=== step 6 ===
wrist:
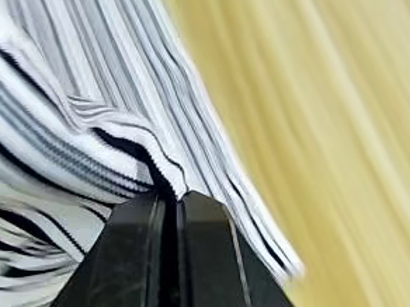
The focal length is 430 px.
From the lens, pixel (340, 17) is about 15.5 inches away.
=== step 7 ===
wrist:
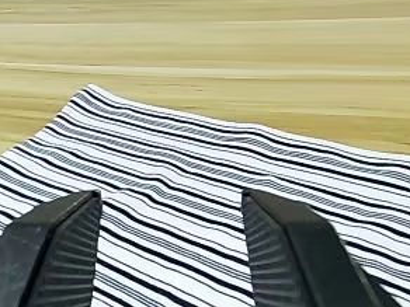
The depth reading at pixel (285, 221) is 2.9 inches.
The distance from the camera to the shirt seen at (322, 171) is 10.5 inches.
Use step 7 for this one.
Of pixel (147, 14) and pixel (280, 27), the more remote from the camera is pixel (147, 14).
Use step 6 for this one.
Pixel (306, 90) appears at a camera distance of 12.8 inches.
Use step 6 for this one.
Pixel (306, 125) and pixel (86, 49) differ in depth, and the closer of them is pixel (86, 49).
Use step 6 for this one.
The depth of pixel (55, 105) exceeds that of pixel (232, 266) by 0.9 inches.
